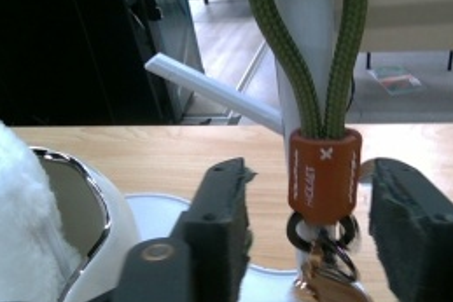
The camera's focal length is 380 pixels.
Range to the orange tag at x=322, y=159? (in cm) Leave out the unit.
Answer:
12.5
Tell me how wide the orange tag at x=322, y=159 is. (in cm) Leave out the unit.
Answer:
2.4
